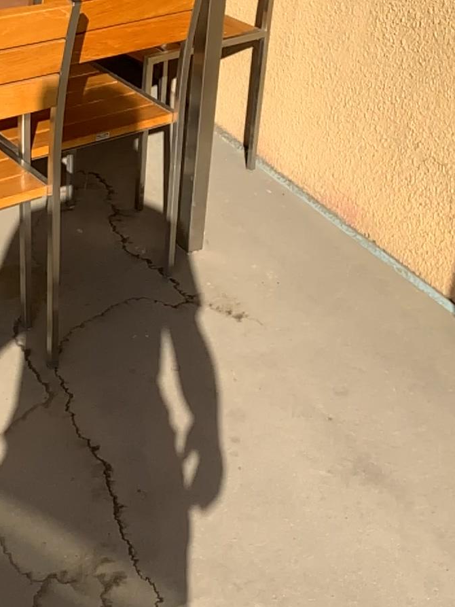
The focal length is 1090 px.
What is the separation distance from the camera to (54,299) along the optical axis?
2.65 m

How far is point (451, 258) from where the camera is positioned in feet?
9.10

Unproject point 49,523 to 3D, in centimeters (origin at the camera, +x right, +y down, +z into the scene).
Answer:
(-33, 41, 203)

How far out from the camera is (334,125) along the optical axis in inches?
121

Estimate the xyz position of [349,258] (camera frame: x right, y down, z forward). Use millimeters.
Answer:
(329, -122, 2966)

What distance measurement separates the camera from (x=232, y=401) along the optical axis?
241 cm

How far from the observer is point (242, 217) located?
3.11m

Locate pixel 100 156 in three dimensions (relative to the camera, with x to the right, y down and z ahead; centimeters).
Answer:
(-38, -44, 325)

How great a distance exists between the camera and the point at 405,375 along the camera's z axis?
2.55 metres

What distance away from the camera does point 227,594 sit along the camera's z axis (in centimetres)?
193

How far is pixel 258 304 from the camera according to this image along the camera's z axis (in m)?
2.74

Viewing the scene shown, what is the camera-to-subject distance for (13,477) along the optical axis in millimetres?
2123
